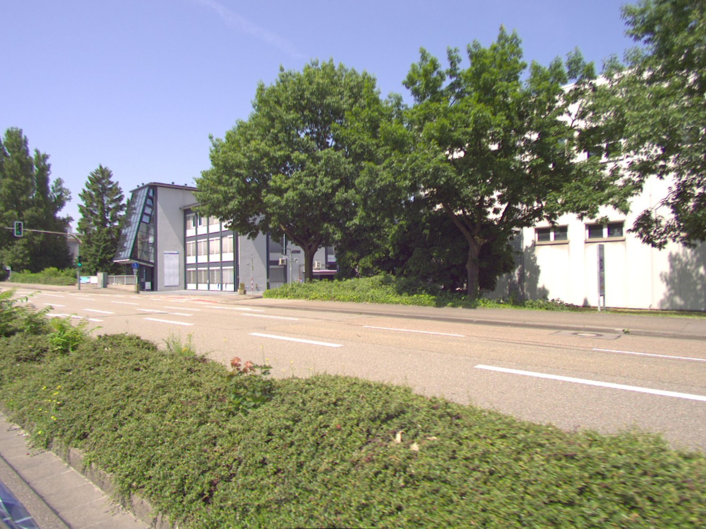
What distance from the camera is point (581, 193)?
17.2 meters

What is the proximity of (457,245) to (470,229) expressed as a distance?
4.61 feet

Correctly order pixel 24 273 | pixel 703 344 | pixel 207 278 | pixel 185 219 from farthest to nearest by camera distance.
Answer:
pixel 24 273
pixel 185 219
pixel 207 278
pixel 703 344

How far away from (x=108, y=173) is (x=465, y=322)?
224 feet

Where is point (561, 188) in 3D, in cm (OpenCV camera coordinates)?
(818, -290, 1765)

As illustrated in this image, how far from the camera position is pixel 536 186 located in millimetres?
18929

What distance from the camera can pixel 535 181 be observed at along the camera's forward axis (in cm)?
1831

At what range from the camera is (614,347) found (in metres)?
9.50

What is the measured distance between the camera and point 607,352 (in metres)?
8.61

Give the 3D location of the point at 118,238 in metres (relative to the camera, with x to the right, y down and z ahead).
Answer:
(-33.69, -3.61, 61.77)

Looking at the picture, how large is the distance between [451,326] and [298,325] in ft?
15.2

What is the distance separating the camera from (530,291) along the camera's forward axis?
2907cm

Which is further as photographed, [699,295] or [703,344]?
[699,295]

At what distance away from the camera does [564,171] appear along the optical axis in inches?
696

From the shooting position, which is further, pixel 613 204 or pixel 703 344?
pixel 613 204

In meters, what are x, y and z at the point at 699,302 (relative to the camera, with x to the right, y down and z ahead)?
(17.62, 1.88, 23.16)

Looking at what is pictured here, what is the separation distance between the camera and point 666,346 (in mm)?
9553

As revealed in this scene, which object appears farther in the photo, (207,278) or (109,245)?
(109,245)

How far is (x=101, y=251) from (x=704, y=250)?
211 ft

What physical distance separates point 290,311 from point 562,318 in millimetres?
10702

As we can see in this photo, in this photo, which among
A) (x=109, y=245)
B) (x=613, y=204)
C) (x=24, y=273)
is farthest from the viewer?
(x=24, y=273)

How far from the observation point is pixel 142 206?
55.1 metres

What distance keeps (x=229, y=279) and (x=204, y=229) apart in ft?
27.8
